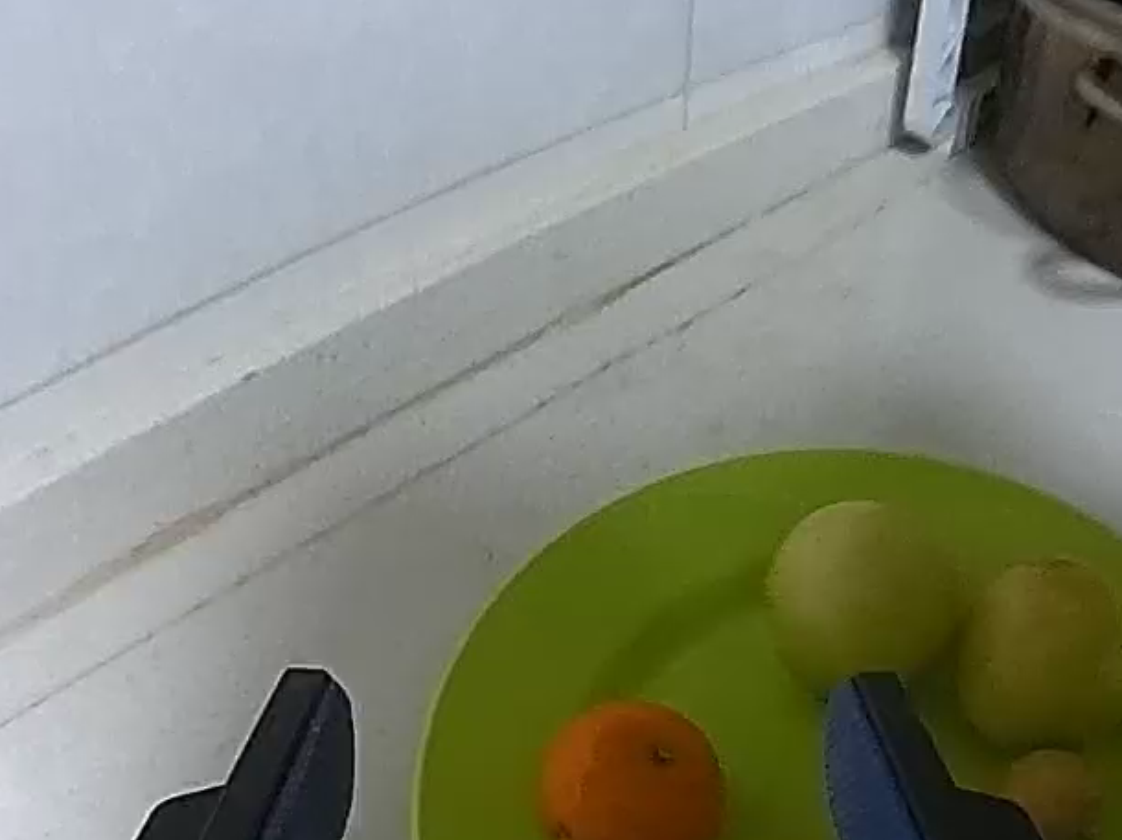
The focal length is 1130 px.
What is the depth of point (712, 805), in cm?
23.9
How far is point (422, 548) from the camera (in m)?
0.34
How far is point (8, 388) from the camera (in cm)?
28.8
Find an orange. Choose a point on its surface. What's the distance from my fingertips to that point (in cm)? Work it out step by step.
Where the fingertips would meet: pixel (587, 698), depth ≈ 13.1 cm
Orange: pixel (626, 772), depth ≈ 23.4 cm
Forward = object depth - fingertip depth = 23.4 - 13.1 = 10.3 cm
Right of the fingertips ≈ 0.8 cm
Down from the fingertips ≈ 4.5 cm
Total distance = √(forward² + right² + down²) = √(10.3² + 0.8² + 4.5²) = 11.3 cm
